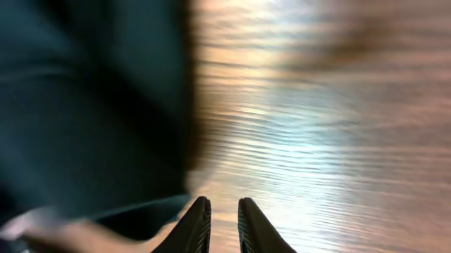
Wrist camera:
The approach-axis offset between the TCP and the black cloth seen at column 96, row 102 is 2.8 inches.
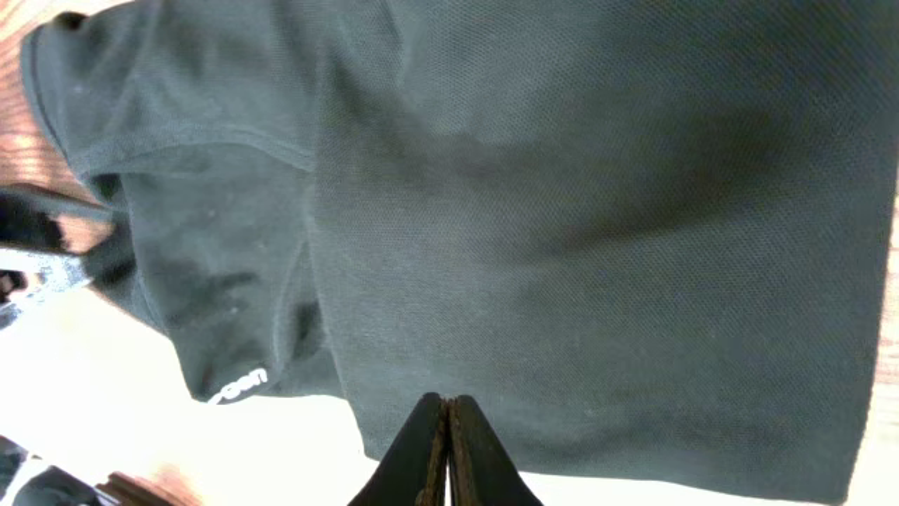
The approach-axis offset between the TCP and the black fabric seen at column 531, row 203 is 2.8 inches.
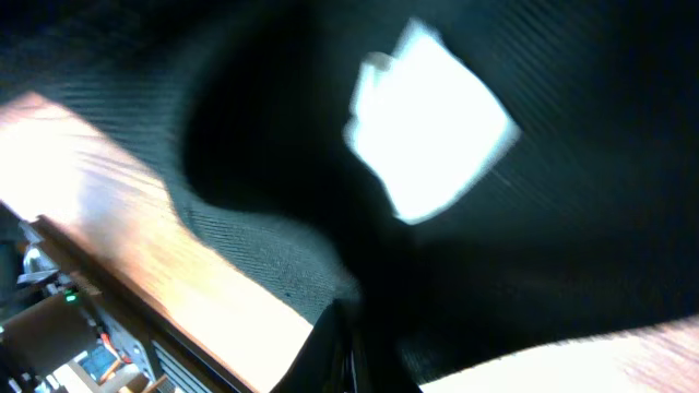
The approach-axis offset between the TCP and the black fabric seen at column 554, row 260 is 0.5 inches.
